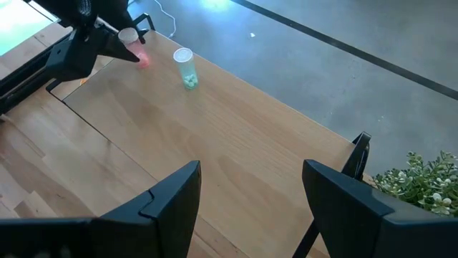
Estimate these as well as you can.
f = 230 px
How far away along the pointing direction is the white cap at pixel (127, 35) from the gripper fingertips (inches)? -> 11.0
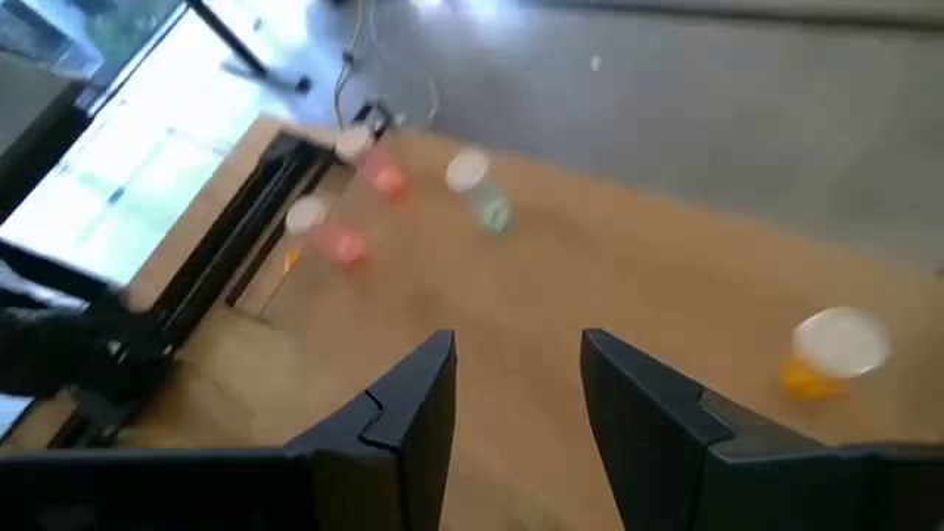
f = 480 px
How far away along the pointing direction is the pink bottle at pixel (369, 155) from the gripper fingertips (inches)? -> 10.2
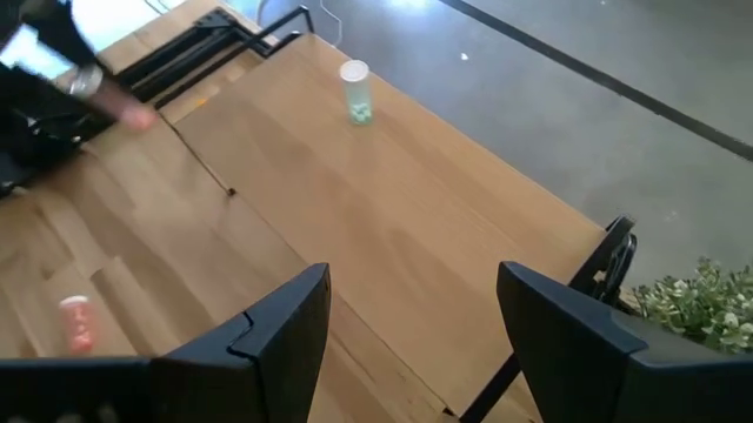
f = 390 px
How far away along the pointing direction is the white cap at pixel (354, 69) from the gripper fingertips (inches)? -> 10.8
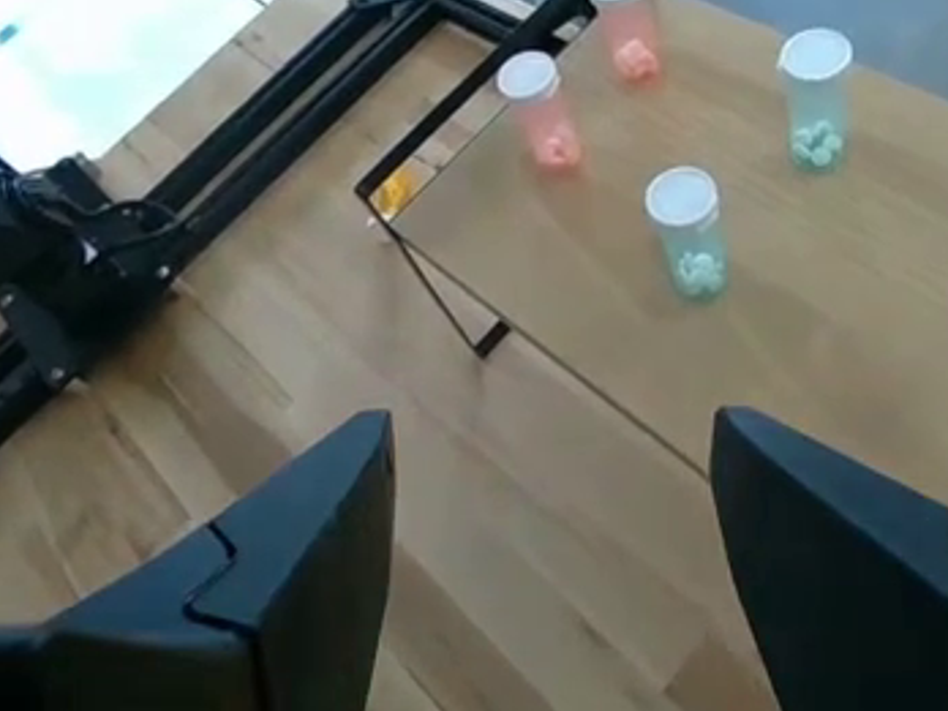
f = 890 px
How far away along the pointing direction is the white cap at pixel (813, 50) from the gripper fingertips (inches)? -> 10.2
